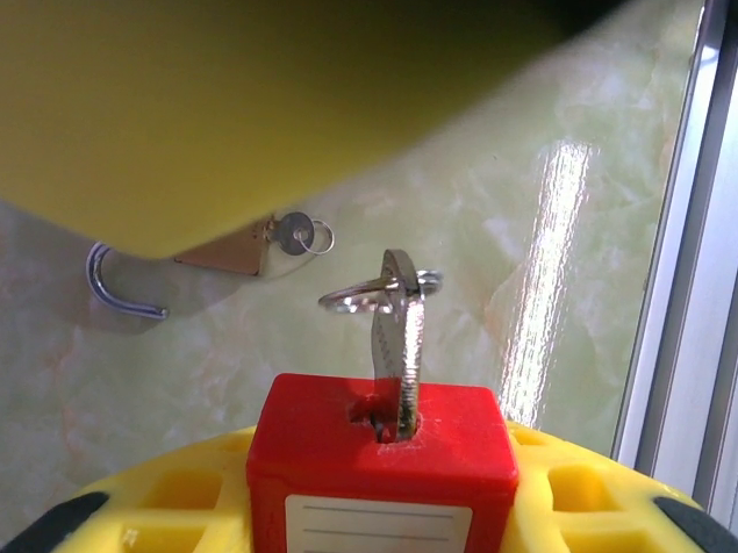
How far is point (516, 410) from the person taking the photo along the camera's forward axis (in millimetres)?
216

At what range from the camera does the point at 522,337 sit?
0.217 m

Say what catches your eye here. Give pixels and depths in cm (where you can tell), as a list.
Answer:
- blurred yellow mass (289, 101)
- metal rail (695, 288): 21.5 cm
- green marbled table (521, 229): 21.9 cm
- red padlock (381, 462): 6.4 cm
- small key (298, 232): 21.3 cm
- brass padlock (231, 245): 20.3 cm

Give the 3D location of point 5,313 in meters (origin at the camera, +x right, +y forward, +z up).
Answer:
(-0.174, 0.217, -0.018)

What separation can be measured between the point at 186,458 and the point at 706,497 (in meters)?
0.246

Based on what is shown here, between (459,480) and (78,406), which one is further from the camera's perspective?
(78,406)

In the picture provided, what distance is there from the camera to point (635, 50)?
0.726 ft

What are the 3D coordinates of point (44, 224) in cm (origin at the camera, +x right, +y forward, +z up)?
(-15.6, 21.8, 2.5)

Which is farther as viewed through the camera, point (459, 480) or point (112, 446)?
point (112, 446)

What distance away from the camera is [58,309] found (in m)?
0.217

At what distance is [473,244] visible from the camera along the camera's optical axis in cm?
21.8

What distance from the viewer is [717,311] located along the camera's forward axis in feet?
0.706

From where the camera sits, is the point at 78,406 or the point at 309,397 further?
the point at 78,406

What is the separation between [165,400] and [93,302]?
5.8cm

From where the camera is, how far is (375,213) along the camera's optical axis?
0.219m

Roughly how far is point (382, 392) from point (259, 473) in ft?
0.071

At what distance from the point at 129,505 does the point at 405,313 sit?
4.5 cm

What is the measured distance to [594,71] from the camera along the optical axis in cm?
22.1
